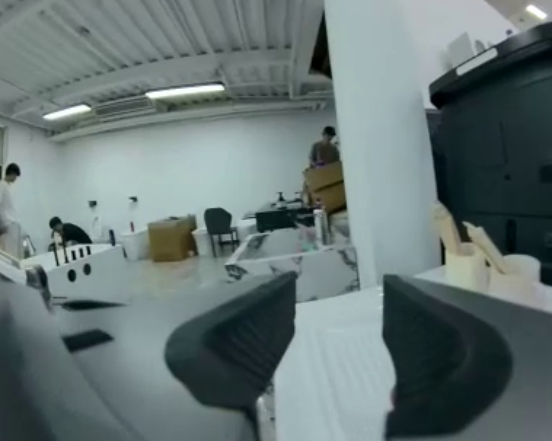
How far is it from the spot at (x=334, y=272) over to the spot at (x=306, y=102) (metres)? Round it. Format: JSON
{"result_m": 3.7}
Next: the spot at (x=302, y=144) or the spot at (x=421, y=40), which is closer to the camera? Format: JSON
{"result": "spot at (x=421, y=40)"}
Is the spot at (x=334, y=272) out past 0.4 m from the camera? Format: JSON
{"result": true}
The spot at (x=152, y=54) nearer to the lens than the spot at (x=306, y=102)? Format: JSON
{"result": true}
